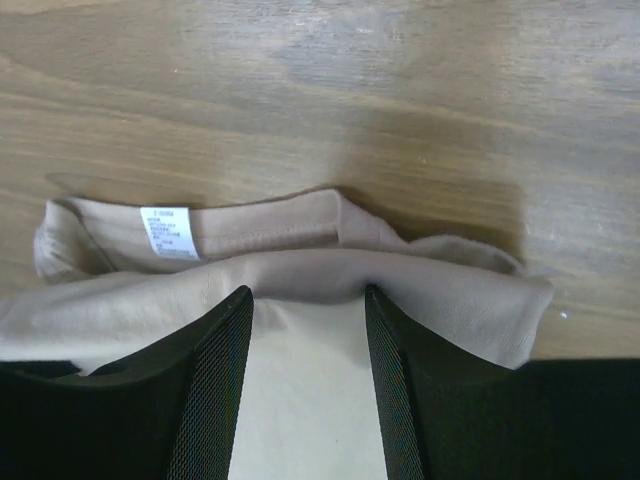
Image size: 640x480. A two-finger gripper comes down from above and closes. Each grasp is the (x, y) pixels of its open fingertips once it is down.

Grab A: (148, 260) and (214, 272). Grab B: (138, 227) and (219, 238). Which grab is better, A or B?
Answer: B

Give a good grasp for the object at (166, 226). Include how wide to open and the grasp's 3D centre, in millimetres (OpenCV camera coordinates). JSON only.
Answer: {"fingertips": [[137, 231], [219, 234]], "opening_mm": 52, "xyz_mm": [-75, -5, 202]}

